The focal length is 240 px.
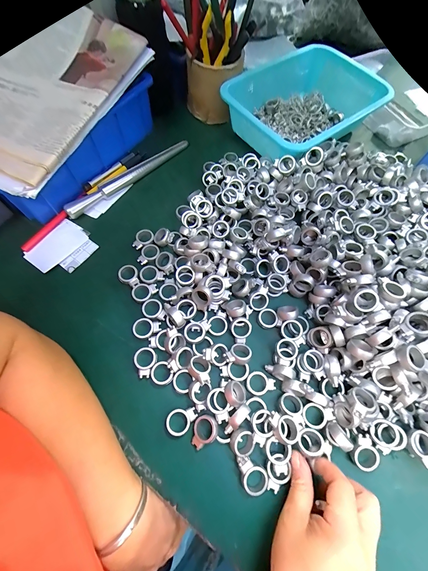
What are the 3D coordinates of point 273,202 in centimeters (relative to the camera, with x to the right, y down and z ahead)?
(9.1, -12.8, 37.5)

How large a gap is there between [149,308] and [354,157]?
1.255ft

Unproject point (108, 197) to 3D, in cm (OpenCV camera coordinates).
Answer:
(-17.5, -14.6, 40.6)

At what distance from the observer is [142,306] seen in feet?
1.058

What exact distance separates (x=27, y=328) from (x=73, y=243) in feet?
0.545

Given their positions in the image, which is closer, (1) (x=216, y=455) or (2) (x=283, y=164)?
(1) (x=216, y=455)

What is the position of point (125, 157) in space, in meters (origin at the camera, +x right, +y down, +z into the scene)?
(-0.157, -0.229, 0.437)

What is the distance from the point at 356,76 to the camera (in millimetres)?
454

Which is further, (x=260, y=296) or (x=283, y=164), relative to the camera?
(x=283, y=164)

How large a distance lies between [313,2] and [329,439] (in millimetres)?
835

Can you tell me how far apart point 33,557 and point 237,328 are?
0.251m

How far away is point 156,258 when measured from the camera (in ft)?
1.151

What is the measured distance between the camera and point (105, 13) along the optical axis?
327mm

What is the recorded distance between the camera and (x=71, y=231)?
379mm

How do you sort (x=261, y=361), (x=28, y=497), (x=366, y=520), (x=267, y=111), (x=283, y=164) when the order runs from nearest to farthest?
(x=28, y=497), (x=366, y=520), (x=261, y=361), (x=283, y=164), (x=267, y=111)

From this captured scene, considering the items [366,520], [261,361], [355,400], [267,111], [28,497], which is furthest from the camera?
[267,111]

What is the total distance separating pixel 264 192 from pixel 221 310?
0.203m

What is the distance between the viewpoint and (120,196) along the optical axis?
1.372ft

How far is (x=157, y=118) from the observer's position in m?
0.450

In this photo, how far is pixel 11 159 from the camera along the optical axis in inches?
12.45

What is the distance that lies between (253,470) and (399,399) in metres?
0.175

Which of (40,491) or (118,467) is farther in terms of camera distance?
(118,467)

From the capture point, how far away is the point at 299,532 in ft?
0.662
